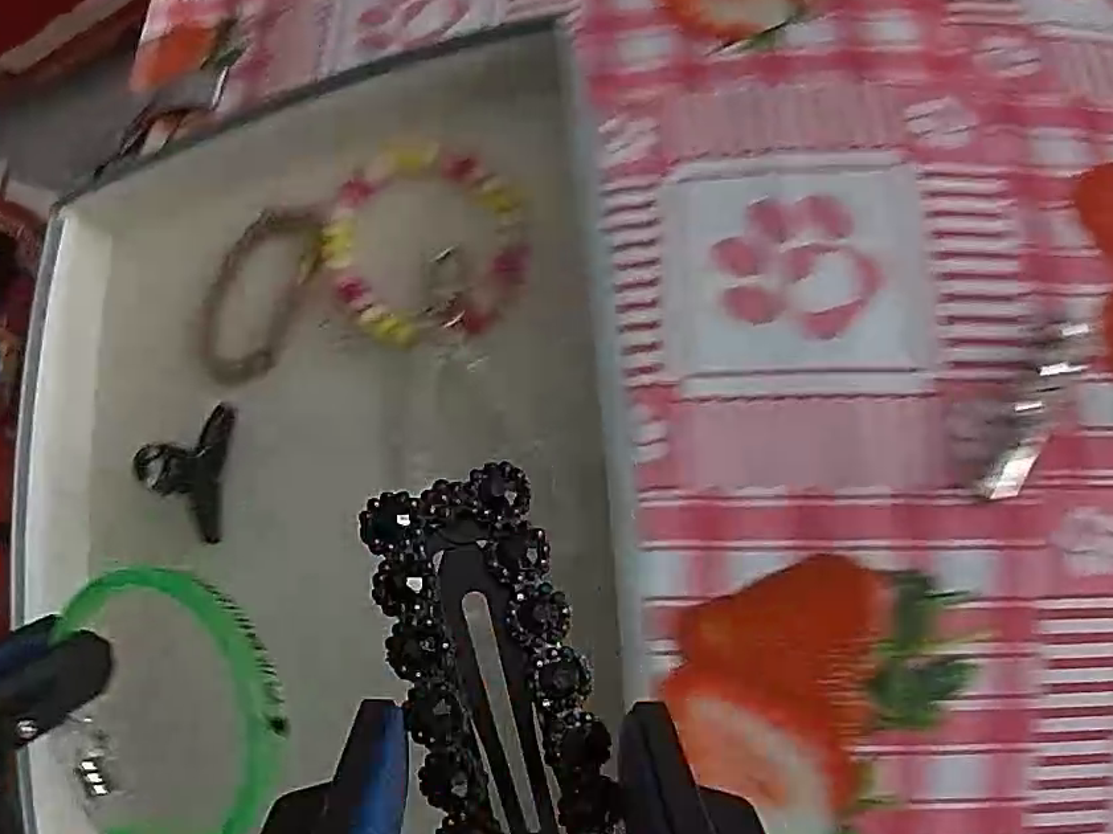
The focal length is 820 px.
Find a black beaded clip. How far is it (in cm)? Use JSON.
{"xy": [467, 536], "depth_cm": 12.2}
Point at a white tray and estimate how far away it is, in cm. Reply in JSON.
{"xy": [115, 376], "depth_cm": 28.0}
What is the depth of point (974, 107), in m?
0.189
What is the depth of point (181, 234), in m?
0.274
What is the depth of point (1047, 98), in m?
0.181
